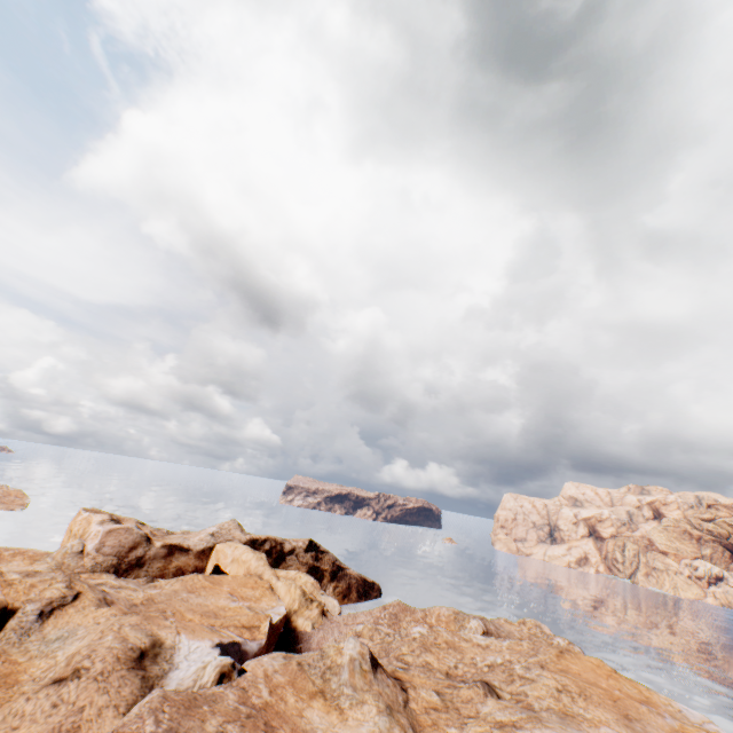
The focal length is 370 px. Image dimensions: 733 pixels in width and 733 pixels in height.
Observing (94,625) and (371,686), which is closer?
(371,686)

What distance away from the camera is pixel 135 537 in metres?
47.4

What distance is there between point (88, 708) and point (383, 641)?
75.7 feet

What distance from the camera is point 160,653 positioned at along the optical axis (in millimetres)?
20203

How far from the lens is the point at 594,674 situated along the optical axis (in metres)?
26.0

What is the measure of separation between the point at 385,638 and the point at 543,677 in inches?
532

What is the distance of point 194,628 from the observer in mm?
23188

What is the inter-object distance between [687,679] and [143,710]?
84422 millimetres

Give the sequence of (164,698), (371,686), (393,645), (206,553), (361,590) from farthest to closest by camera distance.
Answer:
1. (361,590)
2. (206,553)
3. (393,645)
4. (371,686)
5. (164,698)

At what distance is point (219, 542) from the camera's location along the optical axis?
54938mm

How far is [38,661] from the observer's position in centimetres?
2067

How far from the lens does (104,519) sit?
167 feet

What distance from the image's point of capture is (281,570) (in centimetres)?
5081

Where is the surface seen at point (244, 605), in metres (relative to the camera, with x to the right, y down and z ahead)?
(-11.80, 23.11, 35.47)

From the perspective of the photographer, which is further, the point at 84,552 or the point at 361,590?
the point at 361,590

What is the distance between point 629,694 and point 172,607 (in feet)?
116

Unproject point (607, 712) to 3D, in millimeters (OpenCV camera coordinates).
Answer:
(14359, 20634, 21828)

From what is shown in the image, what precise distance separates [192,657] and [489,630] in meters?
35.3

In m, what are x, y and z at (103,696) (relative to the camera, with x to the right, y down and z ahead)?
(-11.82, 14.86, 16.48)

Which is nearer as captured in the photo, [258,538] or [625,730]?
[625,730]

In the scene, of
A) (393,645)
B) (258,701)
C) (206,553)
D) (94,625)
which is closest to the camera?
(258,701)

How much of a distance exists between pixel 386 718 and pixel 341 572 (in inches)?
2137

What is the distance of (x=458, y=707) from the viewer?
21891 mm
